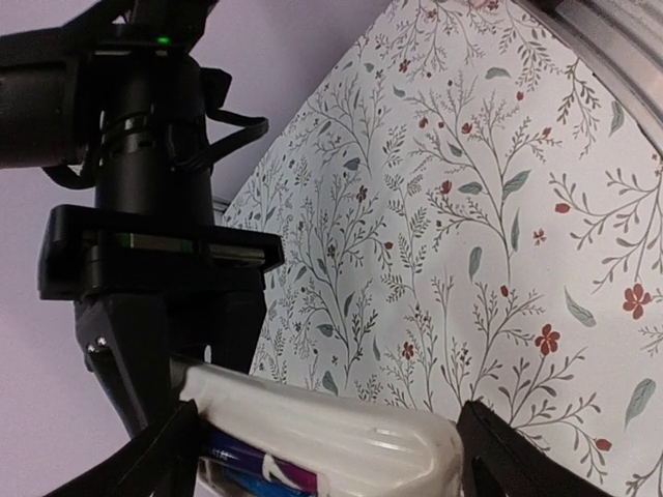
Q1. depth of pixel (453, 117)
[cm] Return JSON.
A1. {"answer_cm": 29.9}

Q2. depth of pixel (520, 250)
[cm] Return JSON.
A2. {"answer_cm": 22.2}

Q3. depth of pixel (278, 325)
[cm] Return JSON.
A3. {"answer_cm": 47.8}

Q4. depth of pixel (369, 237)
[cm] Return JSON.
A4. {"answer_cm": 36.1}

